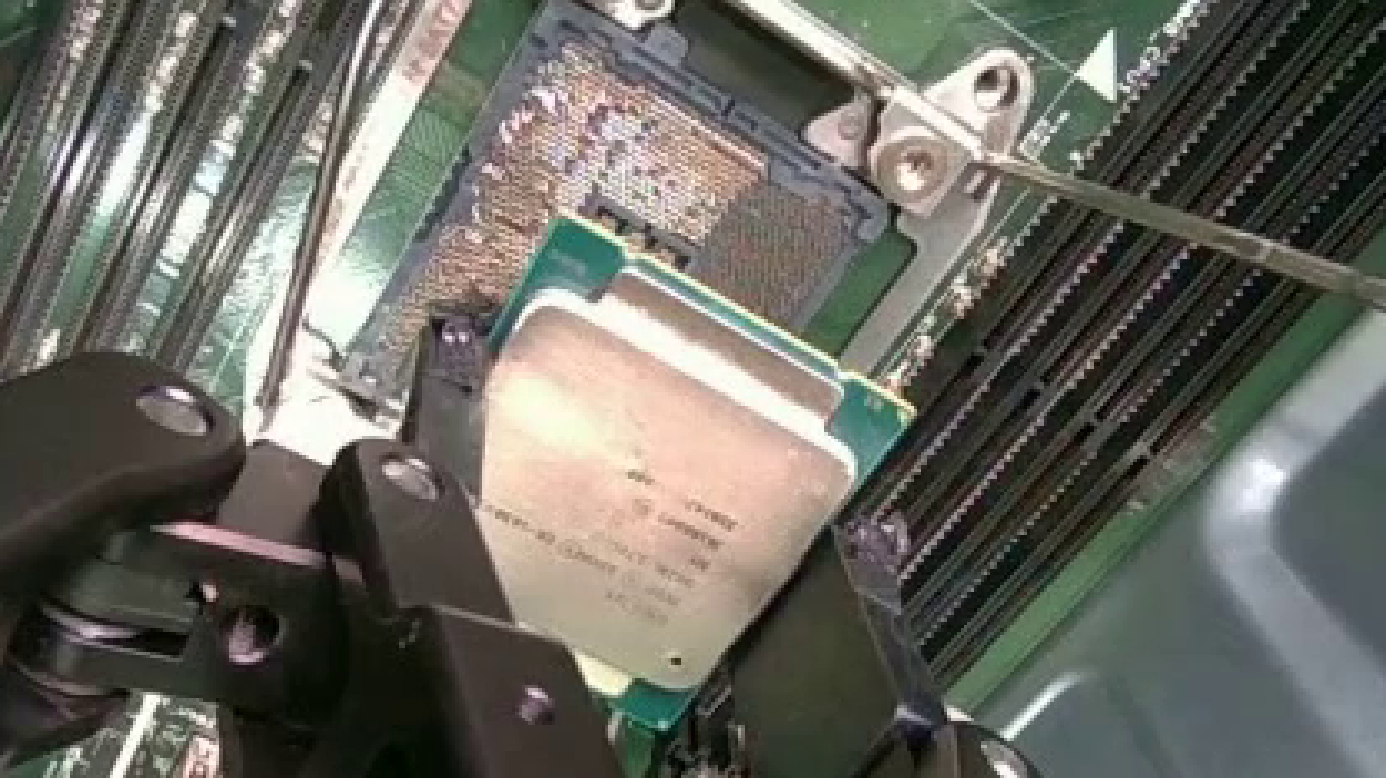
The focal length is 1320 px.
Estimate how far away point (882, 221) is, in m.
0.17
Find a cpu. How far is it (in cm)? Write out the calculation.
Pixel: (649, 480)
Edge pixels: (487, 380), (799, 558)
Span in pixels = √((799 - 487)² + (558 - 380)²) = 359 px
Real span ≈ 4.1 cm
Depth = focal length · real span / span in pixels = 1320 · 4.1 / 359 = 15.1 cm
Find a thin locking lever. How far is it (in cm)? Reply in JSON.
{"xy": [1201, 234], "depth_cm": 12.4}
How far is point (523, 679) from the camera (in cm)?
9.0
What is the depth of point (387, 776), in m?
0.09
